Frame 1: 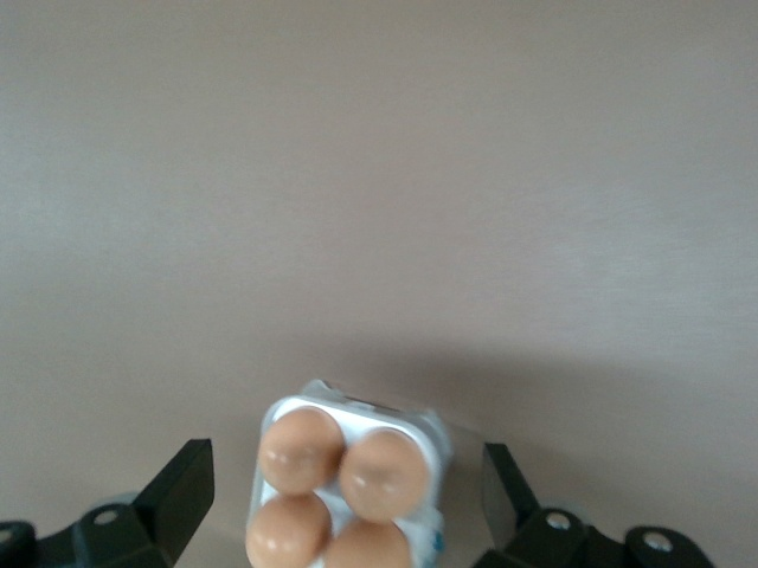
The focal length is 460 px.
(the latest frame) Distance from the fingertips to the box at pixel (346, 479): 0.04 m.
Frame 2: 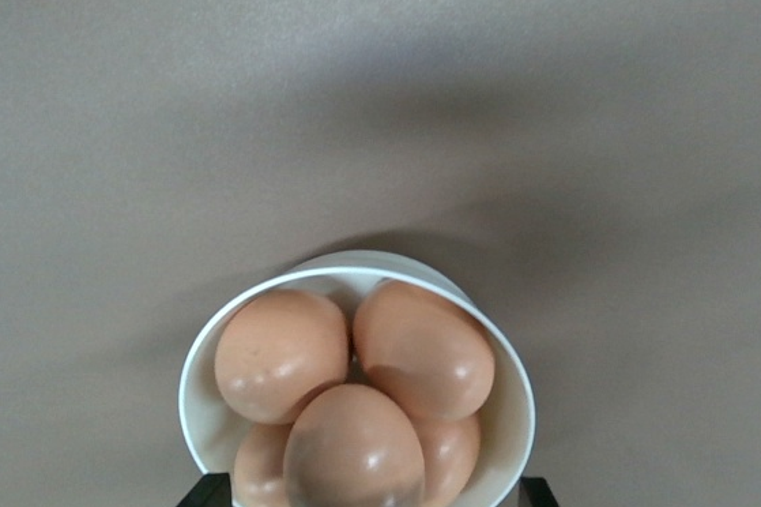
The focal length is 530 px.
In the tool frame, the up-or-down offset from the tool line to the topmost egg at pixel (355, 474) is 0.01 m up.
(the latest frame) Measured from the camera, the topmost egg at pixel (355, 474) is 0.15 m away.
